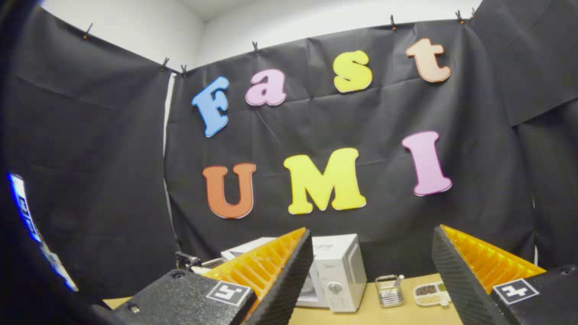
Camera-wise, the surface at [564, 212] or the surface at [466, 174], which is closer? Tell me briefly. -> The surface at [564, 212], it seems.
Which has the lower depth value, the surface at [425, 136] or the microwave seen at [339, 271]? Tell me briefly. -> Should be the microwave seen at [339, 271].
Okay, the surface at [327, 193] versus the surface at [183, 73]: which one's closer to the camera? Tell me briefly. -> It's the surface at [327, 193].
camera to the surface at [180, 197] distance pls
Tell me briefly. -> It's roughly 118.8 centimeters from the lens.
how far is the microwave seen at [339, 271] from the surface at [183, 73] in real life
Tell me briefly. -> About 136.2 centimeters, straight-line.
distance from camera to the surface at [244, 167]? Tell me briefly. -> I'd estimate 115.3 centimeters.
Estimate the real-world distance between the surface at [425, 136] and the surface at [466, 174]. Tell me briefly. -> roughly 25.7 centimeters
